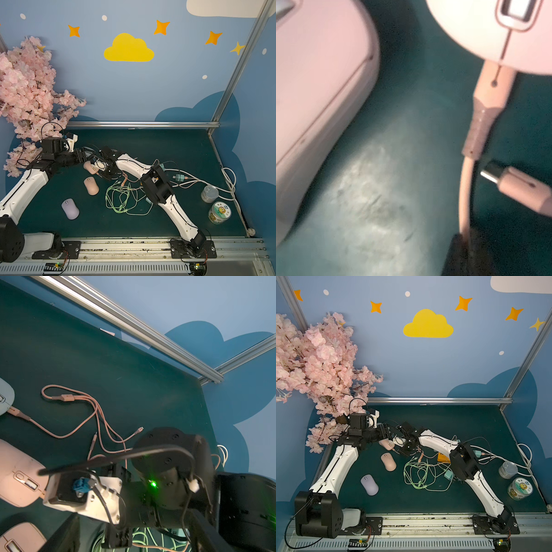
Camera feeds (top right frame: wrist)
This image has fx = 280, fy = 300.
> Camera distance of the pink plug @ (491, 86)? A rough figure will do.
roughly 9 centimeters
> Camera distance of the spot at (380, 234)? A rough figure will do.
roughly 11 centimeters
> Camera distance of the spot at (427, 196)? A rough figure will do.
roughly 11 centimeters
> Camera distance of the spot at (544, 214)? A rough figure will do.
roughly 9 centimeters
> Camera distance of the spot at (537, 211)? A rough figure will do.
roughly 10 centimeters
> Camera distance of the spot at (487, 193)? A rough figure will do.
roughly 10 centimeters
